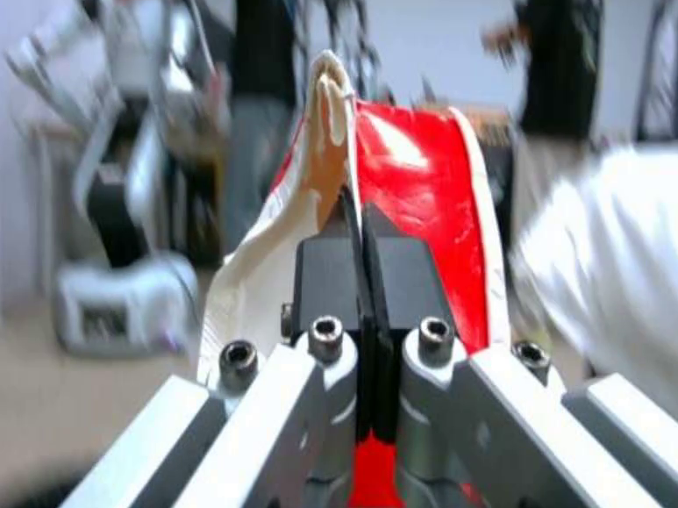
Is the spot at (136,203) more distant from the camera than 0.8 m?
yep
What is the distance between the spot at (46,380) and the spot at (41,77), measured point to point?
0.92 m
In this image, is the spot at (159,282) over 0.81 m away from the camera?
yep
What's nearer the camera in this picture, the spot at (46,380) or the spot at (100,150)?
the spot at (46,380)
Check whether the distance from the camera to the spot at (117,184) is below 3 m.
yep
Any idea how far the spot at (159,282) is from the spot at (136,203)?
0.23 m
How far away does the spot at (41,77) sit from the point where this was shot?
1.63 m
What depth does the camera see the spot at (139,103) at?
1.71 m
